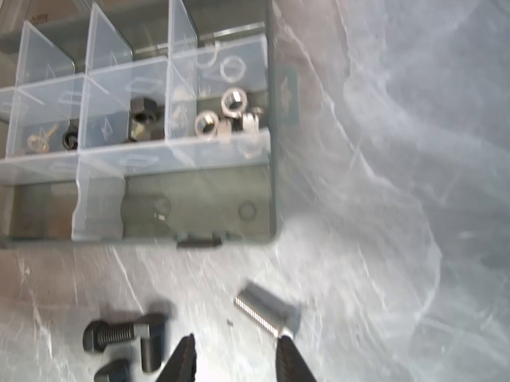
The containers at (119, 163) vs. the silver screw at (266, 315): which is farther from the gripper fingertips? the containers
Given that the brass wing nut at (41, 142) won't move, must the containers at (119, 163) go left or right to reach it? left
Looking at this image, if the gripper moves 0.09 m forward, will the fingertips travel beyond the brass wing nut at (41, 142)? no
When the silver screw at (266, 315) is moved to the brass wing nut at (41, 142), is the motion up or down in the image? up
